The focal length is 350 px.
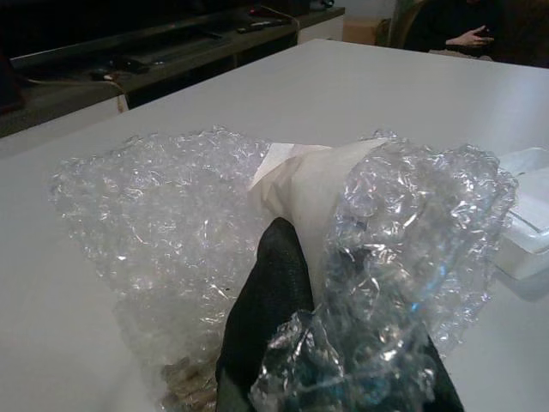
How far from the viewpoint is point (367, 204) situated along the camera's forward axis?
0.071 m

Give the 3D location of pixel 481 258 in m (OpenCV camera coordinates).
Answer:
(0.047, 0.012, 0.081)

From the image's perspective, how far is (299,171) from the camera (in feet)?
0.294

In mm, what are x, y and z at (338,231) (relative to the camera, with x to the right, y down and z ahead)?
(12, 5, 68)

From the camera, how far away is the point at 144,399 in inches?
7.77

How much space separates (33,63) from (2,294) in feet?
2.878

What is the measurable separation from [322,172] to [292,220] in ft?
0.049

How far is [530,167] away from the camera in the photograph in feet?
1.229

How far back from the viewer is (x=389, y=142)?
3.21 inches

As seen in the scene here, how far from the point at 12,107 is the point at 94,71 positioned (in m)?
0.239

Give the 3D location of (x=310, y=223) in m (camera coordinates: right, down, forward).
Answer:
(0.007, 0.004, 0.075)

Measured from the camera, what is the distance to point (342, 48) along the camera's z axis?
0.871m

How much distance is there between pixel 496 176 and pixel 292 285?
5.4cm

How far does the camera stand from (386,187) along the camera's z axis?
0.240 feet

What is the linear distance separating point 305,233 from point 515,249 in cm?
26.8

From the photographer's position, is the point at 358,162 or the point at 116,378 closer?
the point at 358,162

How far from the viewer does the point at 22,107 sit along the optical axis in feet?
2.631

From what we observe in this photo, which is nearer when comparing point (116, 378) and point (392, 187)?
point (392, 187)

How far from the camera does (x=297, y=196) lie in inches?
3.30
